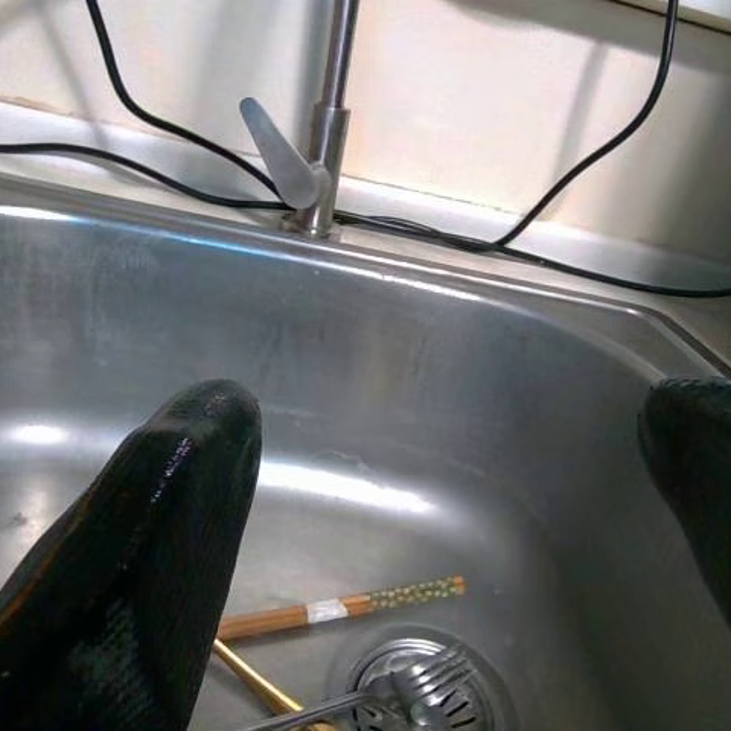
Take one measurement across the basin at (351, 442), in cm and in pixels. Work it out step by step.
True span ≈ 24.8 cm
Edge pixels: (326, 694), (370, 251)
Span in pixels = √((370 − 326)² + (694 − 251)²) = 445 px
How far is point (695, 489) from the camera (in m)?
0.087
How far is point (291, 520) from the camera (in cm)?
39.9
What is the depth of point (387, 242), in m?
0.441
